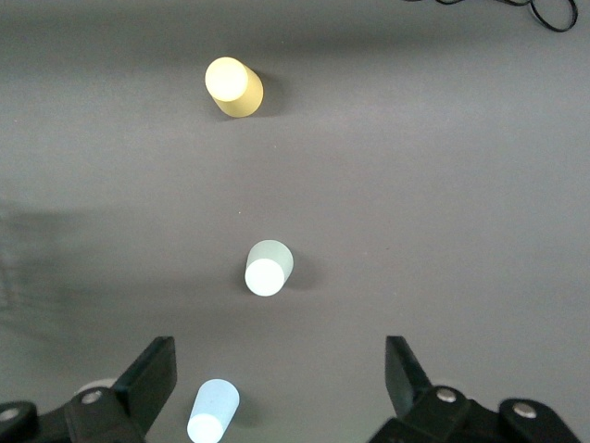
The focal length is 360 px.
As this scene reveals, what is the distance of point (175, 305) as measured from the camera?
2.026 ft

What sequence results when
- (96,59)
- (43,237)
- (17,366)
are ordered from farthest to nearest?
1. (17,366)
2. (43,237)
3. (96,59)

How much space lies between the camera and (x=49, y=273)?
0.616 m

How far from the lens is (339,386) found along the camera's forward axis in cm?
63.3

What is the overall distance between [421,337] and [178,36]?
62.9 centimetres

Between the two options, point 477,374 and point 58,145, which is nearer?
point 58,145

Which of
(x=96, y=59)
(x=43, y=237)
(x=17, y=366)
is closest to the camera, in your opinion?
(x=96, y=59)

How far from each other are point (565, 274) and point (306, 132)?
0.488m

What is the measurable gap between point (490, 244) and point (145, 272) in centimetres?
57.7

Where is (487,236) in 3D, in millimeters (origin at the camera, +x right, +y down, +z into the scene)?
(314, 25, 580)

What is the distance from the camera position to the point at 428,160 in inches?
22.22

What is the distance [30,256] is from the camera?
2.010 ft

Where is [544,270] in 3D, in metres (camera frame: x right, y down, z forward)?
(0.413, 0.081, 0.586)

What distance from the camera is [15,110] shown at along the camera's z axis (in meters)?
0.574

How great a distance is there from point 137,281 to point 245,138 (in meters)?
0.306

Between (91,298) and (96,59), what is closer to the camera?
(96,59)

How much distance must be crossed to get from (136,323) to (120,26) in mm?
486

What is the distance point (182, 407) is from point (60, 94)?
57.2 centimetres

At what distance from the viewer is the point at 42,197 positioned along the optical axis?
59.5 centimetres

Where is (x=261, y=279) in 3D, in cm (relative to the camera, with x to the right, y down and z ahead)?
(-4.6, 8.0, 49.8)

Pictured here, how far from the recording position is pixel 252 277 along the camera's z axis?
498mm

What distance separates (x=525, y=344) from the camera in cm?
60.8

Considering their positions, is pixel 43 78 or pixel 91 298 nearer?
pixel 43 78
